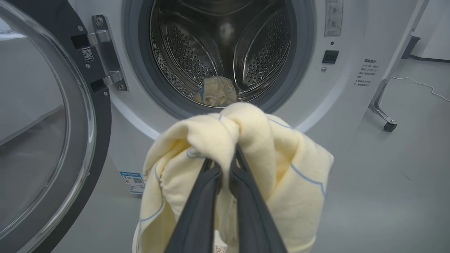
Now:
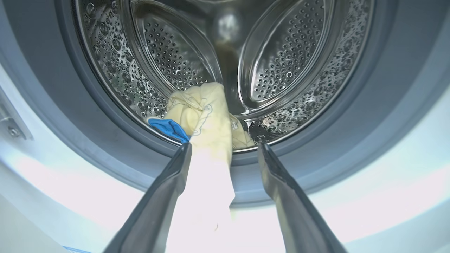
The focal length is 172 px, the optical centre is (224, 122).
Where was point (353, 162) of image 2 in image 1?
[281, 94]
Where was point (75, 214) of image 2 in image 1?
[146, 137]
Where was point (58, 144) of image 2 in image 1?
[146, 94]
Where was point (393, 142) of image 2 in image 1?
[295, 83]
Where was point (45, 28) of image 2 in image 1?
[145, 39]
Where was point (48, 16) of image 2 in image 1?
[146, 33]
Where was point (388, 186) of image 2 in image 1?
[301, 108]
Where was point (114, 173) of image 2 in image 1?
[171, 109]
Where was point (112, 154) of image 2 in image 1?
[171, 99]
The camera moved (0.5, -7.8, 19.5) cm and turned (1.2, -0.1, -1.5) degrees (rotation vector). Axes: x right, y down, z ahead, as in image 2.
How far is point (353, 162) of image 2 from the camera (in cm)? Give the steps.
Match in image 1: (281, 94)
Lens distortion: small
With the camera's turn undone = (281, 94) rotated by (-1.2, 0.1, 1.5) degrees = (282, 99)
Shift in x = 282 - 353 = -71 px
Pixels from centre = 282 - 224 = 58 px
Depth = (focal length * move right - pixels from centre * move ahead) / shift = (172 * 0.5 - 58 * 19.5) / (-71) = (86 - 1131) / (-71) = -1045 / (-71) = 14.7 cm
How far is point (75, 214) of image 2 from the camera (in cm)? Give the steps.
Match in image 1: (146, 137)
Lens distortion: too large to triangulate
Depth by eye ≈ 21.0 cm
